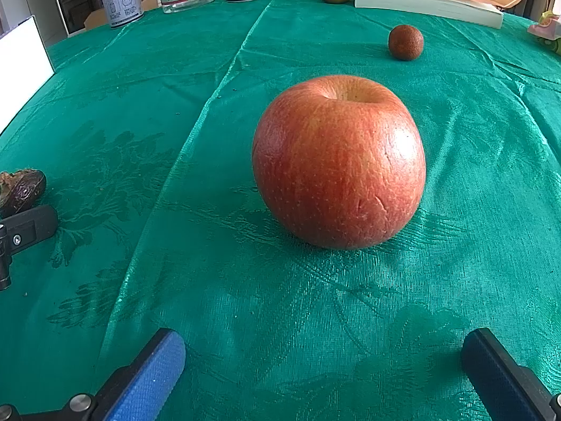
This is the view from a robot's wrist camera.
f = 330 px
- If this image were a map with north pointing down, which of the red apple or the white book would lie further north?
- the red apple
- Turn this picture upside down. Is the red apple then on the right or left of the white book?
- right
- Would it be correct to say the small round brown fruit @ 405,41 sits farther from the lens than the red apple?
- yes
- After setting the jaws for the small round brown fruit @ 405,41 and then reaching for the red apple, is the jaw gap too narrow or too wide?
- too narrow
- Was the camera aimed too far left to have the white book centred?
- yes
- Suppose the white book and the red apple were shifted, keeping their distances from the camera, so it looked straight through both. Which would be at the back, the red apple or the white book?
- the white book
